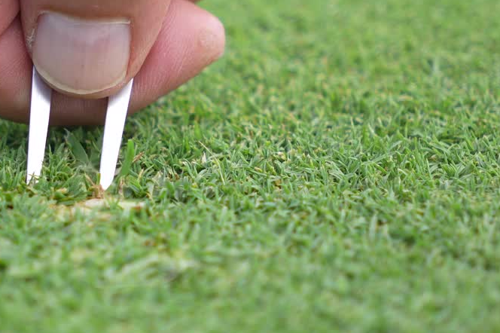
Say whether pixel (467, 260) sits closer to the lens than pixel (161, 65) does. Answer yes or no.

Yes.

How far from the camera would you say the divot repair tool at (107, 134) is?

15.5 cm.

depth from camera for pixel (267, 187)

15.1 cm.

Give the depth of pixel (318, 248) relative to the camera.

13.5 cm.

